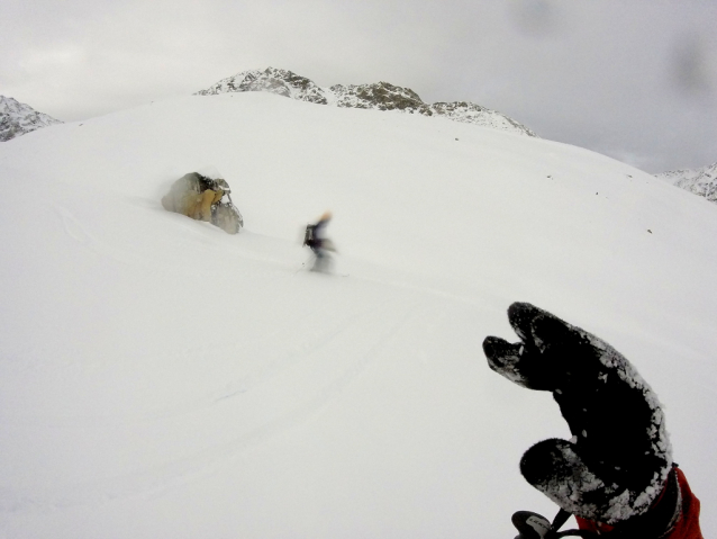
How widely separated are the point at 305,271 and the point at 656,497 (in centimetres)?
642

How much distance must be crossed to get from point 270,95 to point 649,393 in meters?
26.8

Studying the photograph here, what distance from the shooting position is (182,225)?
8617 millimetres

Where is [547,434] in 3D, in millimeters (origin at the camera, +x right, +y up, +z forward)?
(1659, -1448, 2904)

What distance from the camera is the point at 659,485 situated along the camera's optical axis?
0.77 m

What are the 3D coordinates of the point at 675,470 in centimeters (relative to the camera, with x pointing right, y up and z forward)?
(84, -53, 88)

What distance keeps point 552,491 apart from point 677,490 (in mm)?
301

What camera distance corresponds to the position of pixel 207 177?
991 centimetres

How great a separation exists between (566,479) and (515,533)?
78.3 inches

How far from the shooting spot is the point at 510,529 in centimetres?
216

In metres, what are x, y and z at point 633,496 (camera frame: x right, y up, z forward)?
(0.64, -0.53, 0.77)

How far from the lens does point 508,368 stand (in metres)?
0.92

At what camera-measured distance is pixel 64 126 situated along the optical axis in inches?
816

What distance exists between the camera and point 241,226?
32.6ft

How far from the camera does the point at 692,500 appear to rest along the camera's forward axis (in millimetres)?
860

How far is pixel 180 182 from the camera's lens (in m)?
9.80
